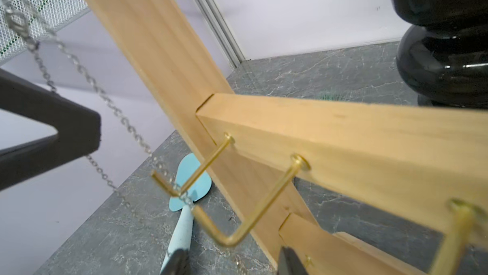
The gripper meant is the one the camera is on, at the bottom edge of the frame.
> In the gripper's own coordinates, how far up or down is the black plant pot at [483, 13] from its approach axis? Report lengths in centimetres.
Move 6.4 centimetres up.
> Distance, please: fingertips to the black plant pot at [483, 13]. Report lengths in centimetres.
I'd put it at 18.9 centimetres.
